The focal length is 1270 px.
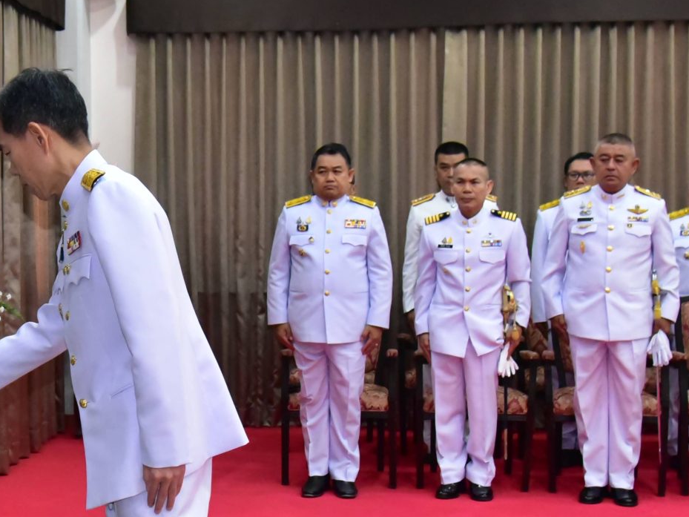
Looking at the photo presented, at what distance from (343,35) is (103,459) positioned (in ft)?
19.9

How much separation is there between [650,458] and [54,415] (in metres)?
3.31

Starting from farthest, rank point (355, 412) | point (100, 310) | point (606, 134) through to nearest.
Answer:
point (606, 134), point (355, 412), point (100, 310)

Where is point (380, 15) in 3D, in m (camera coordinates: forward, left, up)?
(8.08, -0.19, 1.48)

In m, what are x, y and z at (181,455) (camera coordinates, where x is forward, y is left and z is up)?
(2.34, 0.30, -0.36)

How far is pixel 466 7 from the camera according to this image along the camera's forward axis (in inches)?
319

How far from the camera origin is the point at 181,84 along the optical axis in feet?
26.7

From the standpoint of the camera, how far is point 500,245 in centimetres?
606

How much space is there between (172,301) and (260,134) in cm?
584

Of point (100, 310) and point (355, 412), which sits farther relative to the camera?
point (355, 412)

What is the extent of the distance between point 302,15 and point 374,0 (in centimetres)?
45

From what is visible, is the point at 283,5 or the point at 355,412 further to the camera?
the point at 283,5

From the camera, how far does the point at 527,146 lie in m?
8.22

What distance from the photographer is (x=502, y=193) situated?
8.18 meters

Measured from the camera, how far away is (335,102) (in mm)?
8191

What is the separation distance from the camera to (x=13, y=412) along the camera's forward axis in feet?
21.2

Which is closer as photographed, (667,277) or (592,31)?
(667,277)

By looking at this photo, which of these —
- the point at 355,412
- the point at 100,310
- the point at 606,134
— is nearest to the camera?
the point at 100,310

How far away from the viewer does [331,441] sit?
6.08m

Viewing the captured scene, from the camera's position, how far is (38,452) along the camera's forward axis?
6824 mm

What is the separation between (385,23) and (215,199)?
1493 millimetres

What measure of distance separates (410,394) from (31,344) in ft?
14.2

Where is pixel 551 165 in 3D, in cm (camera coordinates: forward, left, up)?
(821, -123, 56)
